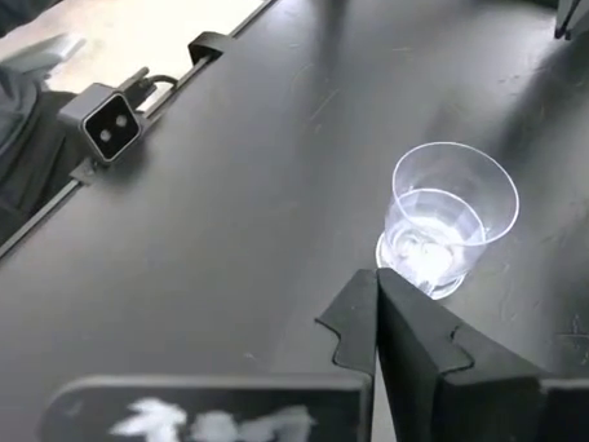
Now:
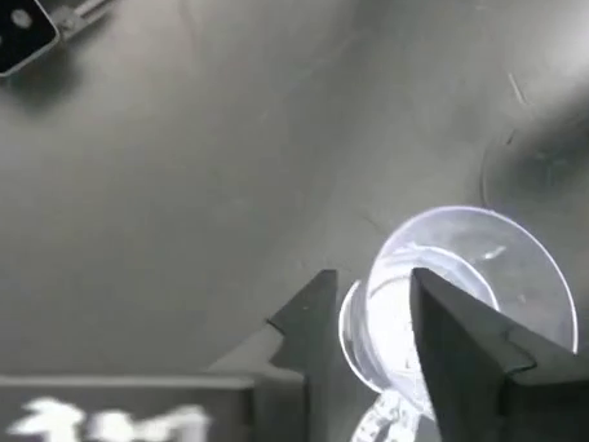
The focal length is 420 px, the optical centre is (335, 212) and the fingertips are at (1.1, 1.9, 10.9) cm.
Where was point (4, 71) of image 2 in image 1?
[111, 157]
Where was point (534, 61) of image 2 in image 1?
[458, 84]
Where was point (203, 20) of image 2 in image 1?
[229, 104]
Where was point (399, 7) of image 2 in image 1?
[360, 71]
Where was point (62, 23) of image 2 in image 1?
[140, 123]
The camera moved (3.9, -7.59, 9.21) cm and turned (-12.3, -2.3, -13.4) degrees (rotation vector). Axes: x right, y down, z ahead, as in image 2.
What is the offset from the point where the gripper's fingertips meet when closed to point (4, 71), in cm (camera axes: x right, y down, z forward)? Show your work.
Same point in image 1: (111, 157)
Lens distortion: small
Without the rotation = (111, 157) rotated by (12.3, 2.3, 13.4) degrees = (148, 12)
Parallax in x = 148 - 4 = 144 px
Pixels from centre = 148 - 335 = -187 px
Depth = (focal length * move right - pixels from centre * move ahead) / parallax = (420 * 3.9 - (-187) * 9.21) / 144 = (1638 - (-1722.27)) / 144 = 3360.27 / 144 = 23.3 cm
Right of the camera: about -18.6 cm
Down from the camera: about -7.9 cm
Offset = (right, down, depth) - fingertips = (-18.6, -7.9, 23.3) - (1.1, 1.9, 10.9) = (-19.7, -9.8, 12.4) cm
Between the fingers? no
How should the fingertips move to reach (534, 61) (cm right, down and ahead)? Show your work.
Same point in image 1: (458, 84)
Lens distortion: small
Without the rotation = (458, 84) rotated by (12.3, 2.3, 13.4) degrees = (529, 14)
Parallax in y = 14 - 61 = -47 px
Pixels from centre = 14 - 212 = -198 px
Depth = (focal length * move down - pixels from centre * move ahead) / parallax = (420 * (-7.59) - (-198) * 9.21) / (-47) = (-3187.8 - (-1823.58)) / (-47) = -1364.22 / (-47) = 29.0 cm
Right of the camera: about 13.9 cm
Down from the camera: about -10.6 cm
Offset = (right, down, depth) - fingertips = (13.9, -10.6, 29.0) - (1.1, 1.9, 10.9) = (12.8, -12.5, 18.1) cm
Between the fingers? no
